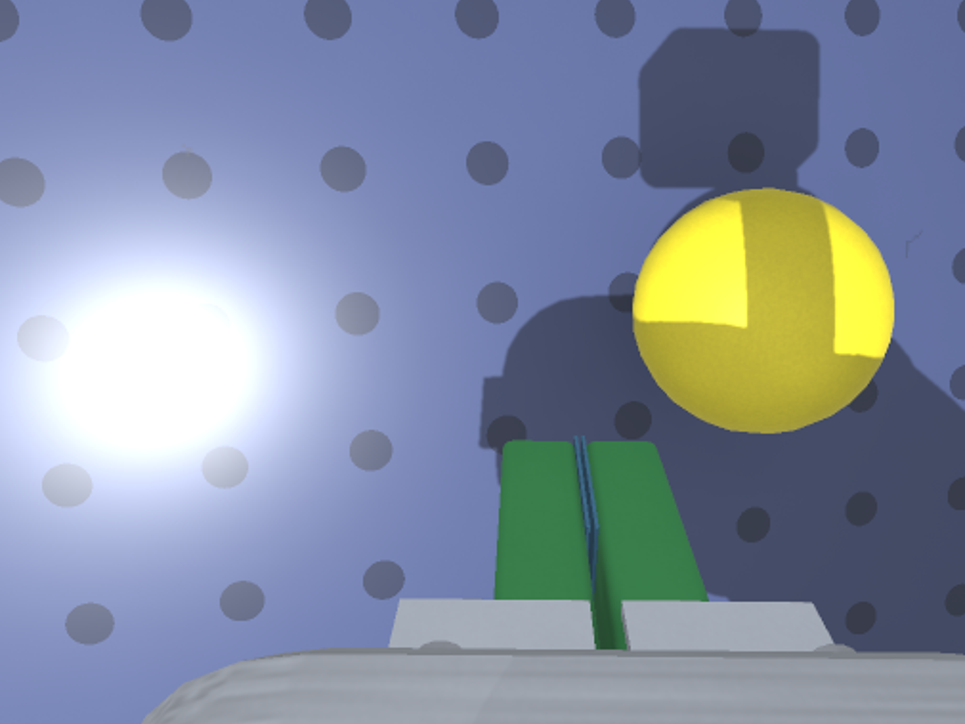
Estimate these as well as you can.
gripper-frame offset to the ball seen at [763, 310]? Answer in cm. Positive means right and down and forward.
[+3.6, -2.6, +1.7]
